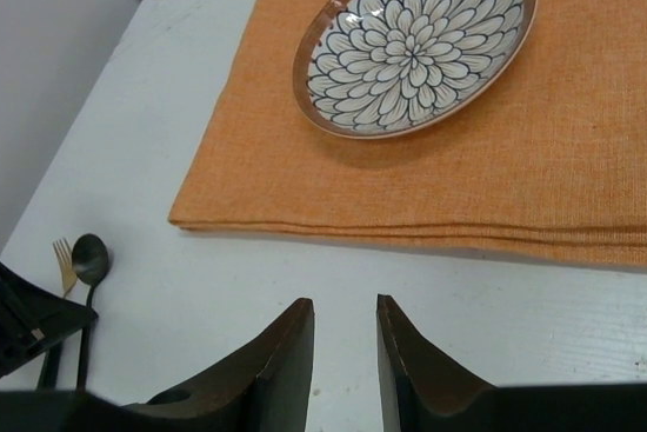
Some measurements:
1. Tell me the along-axis distance from the gripper's tips to the black spoon at (91,261).
Approx. 21.3 cm
2. Determine whether the patterned plate at (414,37) or the fork at (48,373) is closer to the gripper's fingertip.
The patterned plate
3. What's the left-right separation from the fingertips to the black spoon at (91,261)?
27.1 cm left
